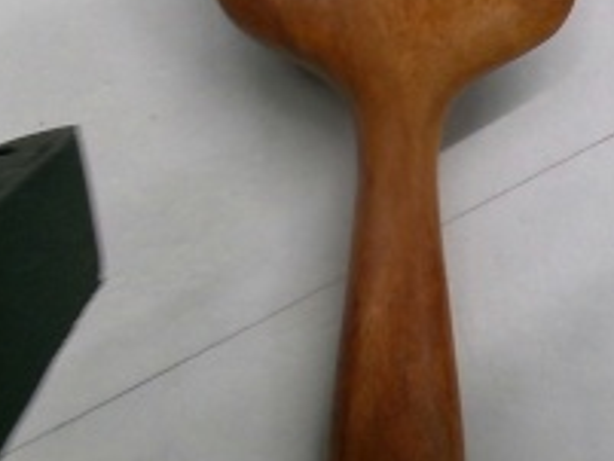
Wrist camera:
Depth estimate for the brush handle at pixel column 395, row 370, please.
Around 13.5 cm.

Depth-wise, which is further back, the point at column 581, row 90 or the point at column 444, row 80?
The point at column 581, row 90.

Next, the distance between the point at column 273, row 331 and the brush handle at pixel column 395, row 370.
Around 3.4 cm.

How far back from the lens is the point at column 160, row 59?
Around 16.5 cm.

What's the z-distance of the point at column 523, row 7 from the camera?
Around 13.6 cm.

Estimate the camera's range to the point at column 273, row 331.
Around 15.7 cm.

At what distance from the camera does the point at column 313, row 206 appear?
Around 16.2 cm.

